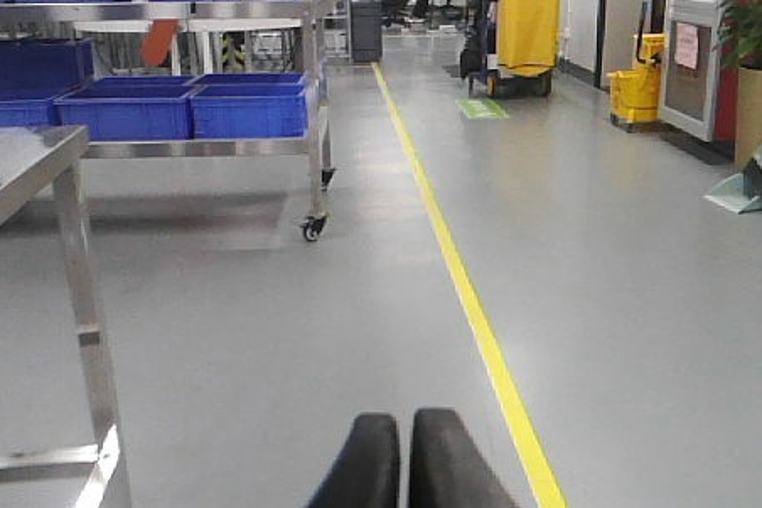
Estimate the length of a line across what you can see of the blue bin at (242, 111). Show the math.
Physical size ~ 41.3 cm
Opposite edges: (193, 111), (305, 111)
Apparent size = 305 - 193 = 112 px
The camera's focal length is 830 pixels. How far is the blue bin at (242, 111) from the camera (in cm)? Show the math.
Distance = focal length * physical size / apparent size = 830 * 41.3 / 112 = 306.1 cm
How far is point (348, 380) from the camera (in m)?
2.12
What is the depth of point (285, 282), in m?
2.74
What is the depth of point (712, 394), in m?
2.03
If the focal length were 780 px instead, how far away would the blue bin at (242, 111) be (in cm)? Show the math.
Distance = focal length * physical size / apparent size = 780 * 41.3 / 112 = 287.6 cm
